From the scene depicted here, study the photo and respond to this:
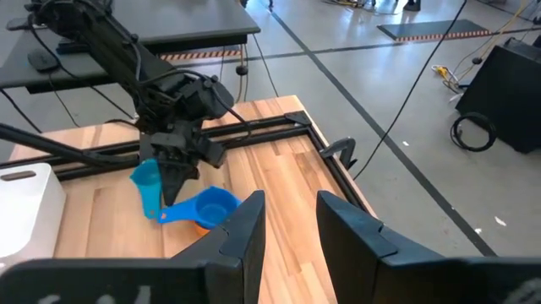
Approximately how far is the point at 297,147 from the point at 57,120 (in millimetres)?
2021

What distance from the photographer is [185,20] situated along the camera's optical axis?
92.4 centimetres

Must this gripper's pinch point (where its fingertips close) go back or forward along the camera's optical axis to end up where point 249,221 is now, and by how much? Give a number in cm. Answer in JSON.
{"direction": "back", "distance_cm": 3.2}

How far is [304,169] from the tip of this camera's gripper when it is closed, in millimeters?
567

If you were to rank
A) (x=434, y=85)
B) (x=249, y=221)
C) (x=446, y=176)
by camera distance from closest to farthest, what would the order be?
(x=249, y=221)
(x=446, y=176)
(x=434, y=85)

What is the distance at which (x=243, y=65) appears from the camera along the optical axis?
143.1cm

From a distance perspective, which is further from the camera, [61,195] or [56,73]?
[56,73]

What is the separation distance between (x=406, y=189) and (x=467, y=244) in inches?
16.85

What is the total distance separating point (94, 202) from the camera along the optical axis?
0.576 metres

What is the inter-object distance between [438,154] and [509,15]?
3.956m

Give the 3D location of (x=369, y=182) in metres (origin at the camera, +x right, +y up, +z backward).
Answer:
(0.657, -0.191, -1.790)

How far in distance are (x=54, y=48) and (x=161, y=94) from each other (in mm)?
708

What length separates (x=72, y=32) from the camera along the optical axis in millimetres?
504

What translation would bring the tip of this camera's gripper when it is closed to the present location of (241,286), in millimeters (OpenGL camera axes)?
(-16, -9, 53)

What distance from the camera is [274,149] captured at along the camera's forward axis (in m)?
0.713

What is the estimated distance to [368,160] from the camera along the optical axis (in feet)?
6.232

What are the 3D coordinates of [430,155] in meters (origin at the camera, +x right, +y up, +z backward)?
(1.172, -0.019, -1.988)

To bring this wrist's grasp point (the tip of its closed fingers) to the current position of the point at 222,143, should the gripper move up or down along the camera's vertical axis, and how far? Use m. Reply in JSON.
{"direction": "up", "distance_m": 0.042}

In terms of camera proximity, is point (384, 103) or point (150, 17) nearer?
point (150, 17)

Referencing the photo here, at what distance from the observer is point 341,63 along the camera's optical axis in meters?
2.925

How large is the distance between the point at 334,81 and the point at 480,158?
1.338 m

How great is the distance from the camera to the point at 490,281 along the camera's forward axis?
0.037 meters

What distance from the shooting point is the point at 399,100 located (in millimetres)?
2477

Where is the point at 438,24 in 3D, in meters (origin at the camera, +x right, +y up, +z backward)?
(2.416, 1.832, -3.900)

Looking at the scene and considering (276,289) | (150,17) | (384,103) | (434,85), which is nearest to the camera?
(276,289)

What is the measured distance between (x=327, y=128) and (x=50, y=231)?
6.246 ft

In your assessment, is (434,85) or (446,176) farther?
(434,85)
